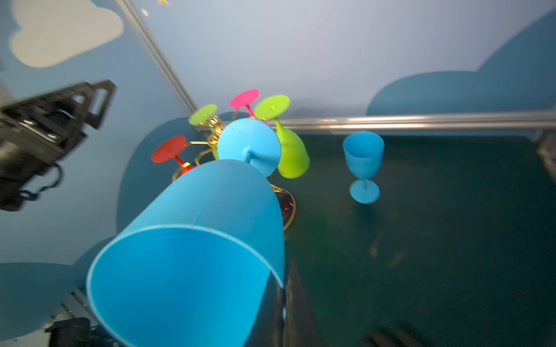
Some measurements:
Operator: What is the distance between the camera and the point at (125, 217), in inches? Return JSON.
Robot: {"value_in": 30.0}
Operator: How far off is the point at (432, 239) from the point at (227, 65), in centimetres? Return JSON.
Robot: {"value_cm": 77.9}
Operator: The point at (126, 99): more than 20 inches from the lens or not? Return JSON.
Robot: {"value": true}
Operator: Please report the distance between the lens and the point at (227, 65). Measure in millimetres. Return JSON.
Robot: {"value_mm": 728}
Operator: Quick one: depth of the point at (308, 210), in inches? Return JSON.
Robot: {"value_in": 22.0}
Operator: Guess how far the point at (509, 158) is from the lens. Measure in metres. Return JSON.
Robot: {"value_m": 0.476}
